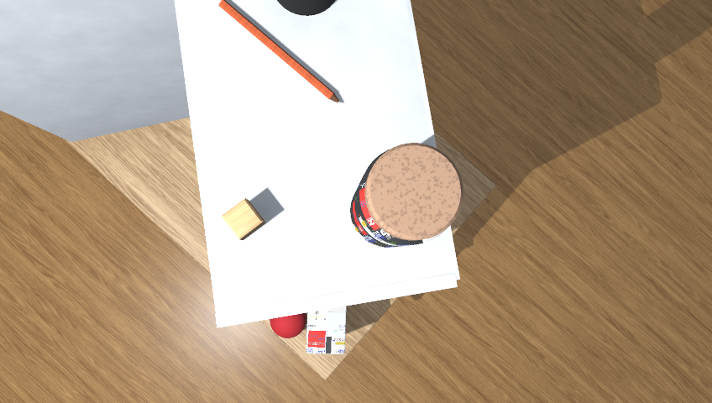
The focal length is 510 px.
closest to cam between the block located at [243, 219] and the jar located at [406, 196]?
jar
Estimate the distance between the camera and pixel [85, 170]. Use centimetres. No need to be exact. Leave out the unit.
169
What's the extra depth of pixel [24, 149] beyond pixel [55, 18] (centimetres)? No need to be exact. Leave out the unit.
112
Estimate, in the real 3D scene, the distance from the block located at [243, 219] to the jar located at [406, 196]. Use centimetres. No need to be exact. Leave out the unit.
16
Is pixel [664, 290] nearer to the camera than pixel [394, 73], or the other way round?
pixel [394, 73]
depth from camera for pixel [442, 84]
Use centimetres. No need to be exact. Leave out the unit.
180
